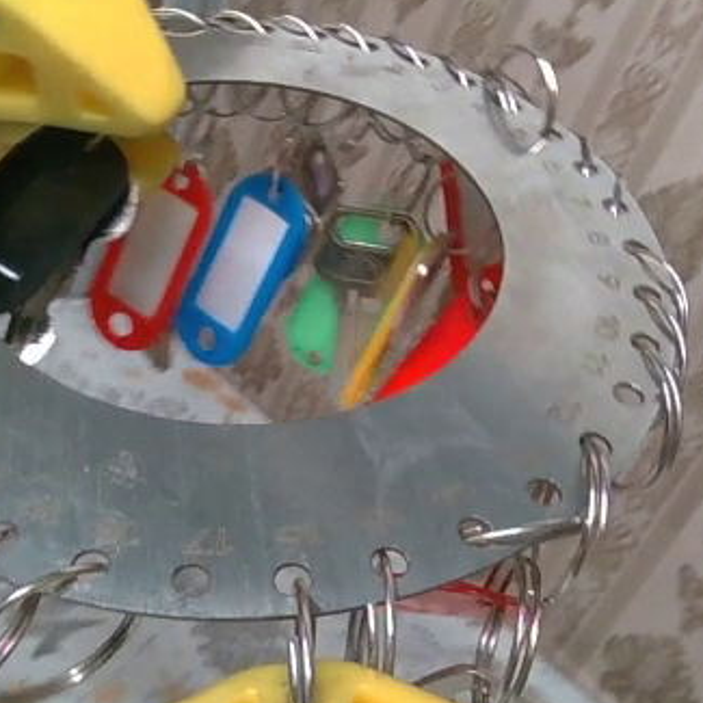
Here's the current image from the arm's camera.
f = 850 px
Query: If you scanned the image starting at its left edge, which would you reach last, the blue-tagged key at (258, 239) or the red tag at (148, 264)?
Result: the blue-tagged key
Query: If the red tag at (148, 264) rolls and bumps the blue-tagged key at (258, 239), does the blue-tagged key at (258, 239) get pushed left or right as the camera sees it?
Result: right
